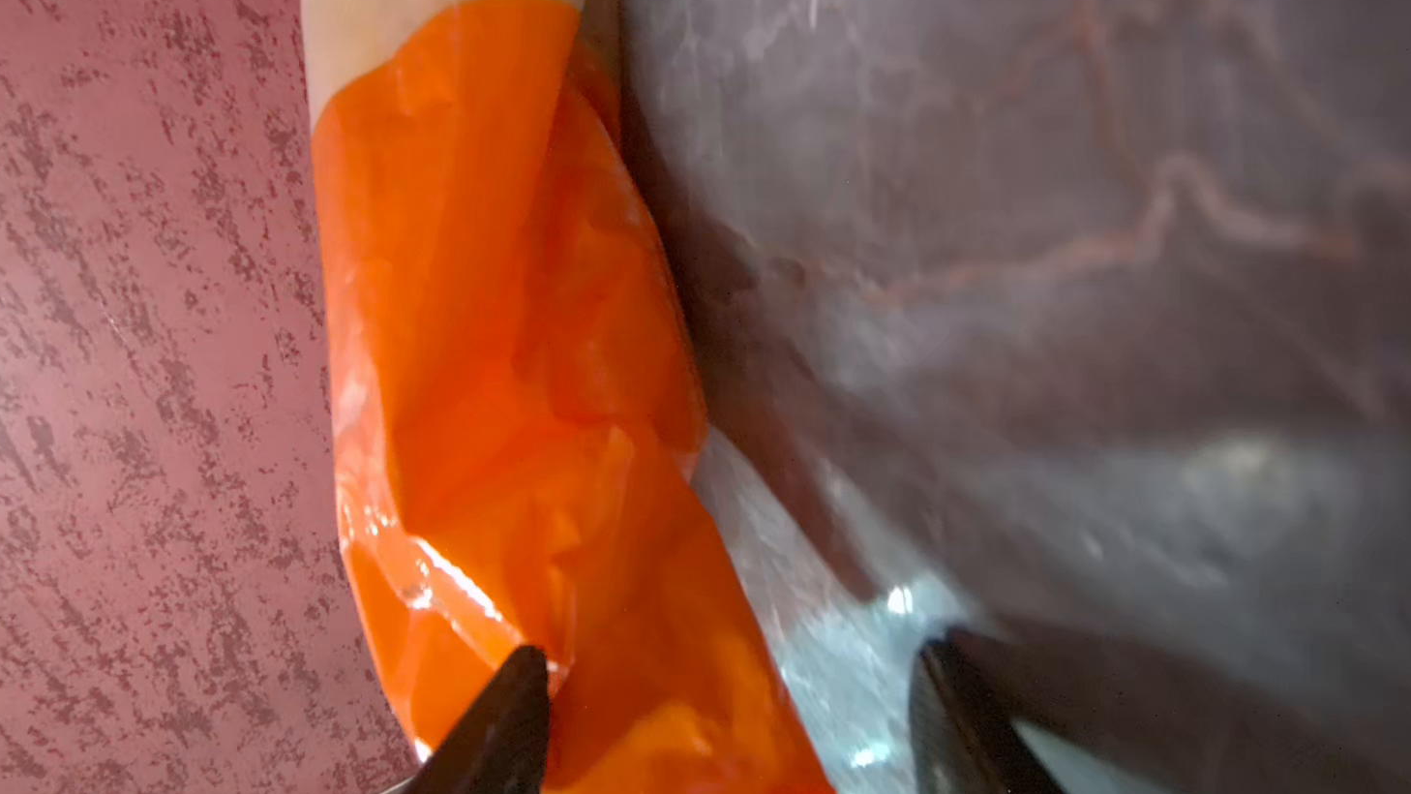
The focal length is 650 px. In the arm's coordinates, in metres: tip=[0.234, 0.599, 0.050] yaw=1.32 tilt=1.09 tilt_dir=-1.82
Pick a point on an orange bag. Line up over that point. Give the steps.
Orange bag: at (516, 384)
Going straight down, the gripper lands at: (849, 613)
Error right in the image ≈ -0.048 m
Error up in the image ≈ 0.025 m
Image right, in the arm's axes = (cos(yaw), sin(yaw)) = (cos(1.32), sin(1.32)) = (0.248, 0.969)
Image up, in the arm's axes = (-sin(yaw), cos(yaw)) = (-0.969, 0.248)
Move = error right · image right + error up · image up = -0.048 · (0.248, 0.969) + 0.025 · (-0.969, 0.248) = (-0.036, -0.040) m
Target = tip + move = (0.234, 0.599) + (-0.036, -0.040) = (0.198, 0.559) m
Distance to move = √((-0.036)² + (-0.040)²) = 0.054 m
Lined up before moving (within 0.02 m)? 0.054 ≥ 0.02, so no
